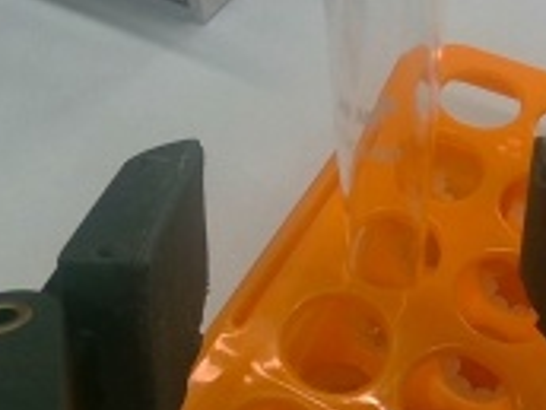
Q: Order pixel <319, 109> and pixel <461, 335> by distance to the camera: which is closest? Tell me briefly.
A: Comparing how far pixel <319, 109> and pixel <461, 335> are from the camera, the nearer is pixel <461, 335>.
Q: Which is farther from the spot the photo was taken from, pixel <49, 252> or pixel <455, 351>? Tell me briefly.
A: Between pixel <455, 351> and pixel <49, 252>, the one that lies farther from the camera is pixel <49, 252>.
Q: Find the distance between pixel <442, 293> and the camera. Give it in cm. Tell me briefly.
A: The distance between the lens and pixel <442, 293> is 12.2 cm.
